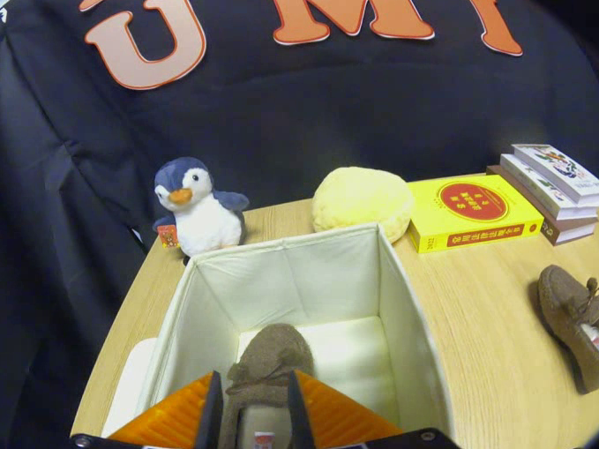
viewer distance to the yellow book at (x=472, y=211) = 45.3 cm
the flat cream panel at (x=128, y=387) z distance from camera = 31.0 cm
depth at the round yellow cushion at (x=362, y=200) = 41.5 cm
